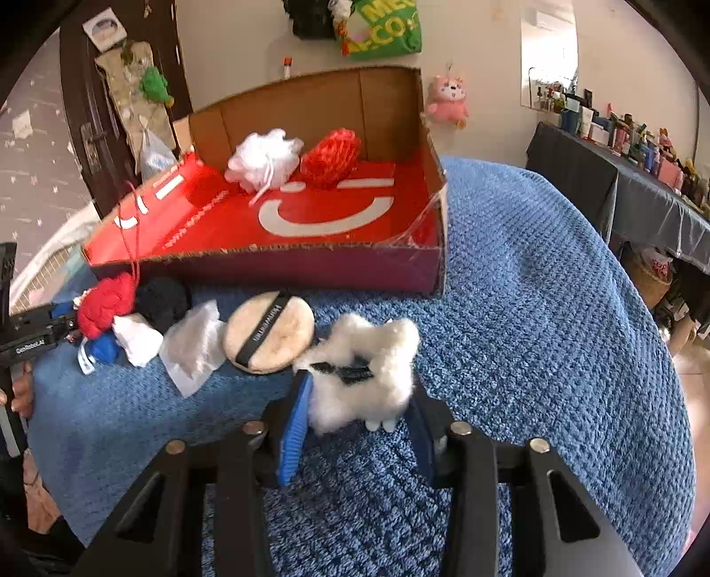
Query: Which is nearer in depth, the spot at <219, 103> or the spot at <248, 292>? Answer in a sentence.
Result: The spot at <248, 292> is closer.
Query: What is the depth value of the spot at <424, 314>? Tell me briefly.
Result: Somewhere near 150 millimeters.
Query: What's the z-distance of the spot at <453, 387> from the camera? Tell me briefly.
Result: Roughly 119 millimeters from the viewpoint.
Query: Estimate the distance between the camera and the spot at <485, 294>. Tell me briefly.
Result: 155 millimeters.
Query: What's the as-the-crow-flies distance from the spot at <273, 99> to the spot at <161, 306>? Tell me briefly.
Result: Straight line: 308 millimeters.
